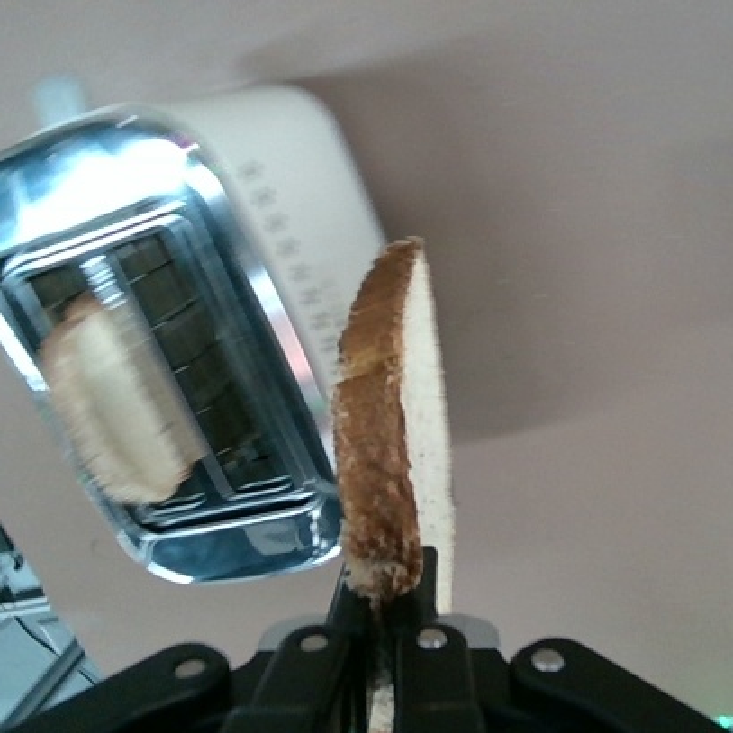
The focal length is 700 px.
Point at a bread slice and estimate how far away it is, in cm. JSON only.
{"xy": [391, 433], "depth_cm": 13.0}
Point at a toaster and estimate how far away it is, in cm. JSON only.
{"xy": [217, 217], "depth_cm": 30.2}
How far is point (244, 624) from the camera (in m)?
0.66
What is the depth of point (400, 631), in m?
0.12
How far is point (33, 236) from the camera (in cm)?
31.7
